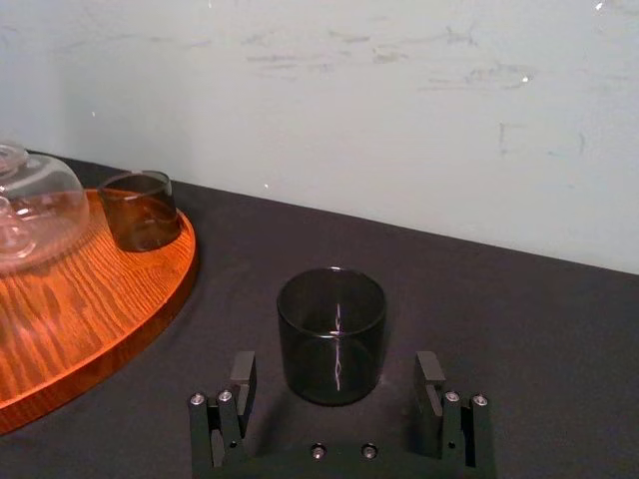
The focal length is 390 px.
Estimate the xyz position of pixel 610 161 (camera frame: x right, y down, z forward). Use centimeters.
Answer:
(23.6, -6.9, 31.8)

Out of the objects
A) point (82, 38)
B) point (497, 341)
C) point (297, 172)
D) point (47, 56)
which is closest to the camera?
point (497, 341)

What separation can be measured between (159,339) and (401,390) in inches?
6.91

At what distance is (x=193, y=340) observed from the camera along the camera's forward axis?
11.24 inches

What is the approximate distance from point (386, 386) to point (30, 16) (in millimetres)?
666

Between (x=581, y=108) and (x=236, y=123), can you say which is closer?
(x=581, y=108)

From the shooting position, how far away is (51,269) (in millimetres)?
363

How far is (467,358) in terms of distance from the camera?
0.872 ft

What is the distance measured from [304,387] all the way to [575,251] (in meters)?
0.29

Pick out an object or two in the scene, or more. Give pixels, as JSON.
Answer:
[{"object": "glass", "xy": [331, 330]}]

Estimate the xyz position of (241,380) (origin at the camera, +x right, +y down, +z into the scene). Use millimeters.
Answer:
(-33, 55, 160)

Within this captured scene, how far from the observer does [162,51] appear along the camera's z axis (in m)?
0.47

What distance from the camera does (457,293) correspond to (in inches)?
12.82

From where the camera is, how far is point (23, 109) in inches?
25.39

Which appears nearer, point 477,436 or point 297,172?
point 477,436

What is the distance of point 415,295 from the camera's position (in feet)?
1.06

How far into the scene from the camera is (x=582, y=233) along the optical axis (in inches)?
13.92

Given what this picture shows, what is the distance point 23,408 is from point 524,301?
34.9 centimetres
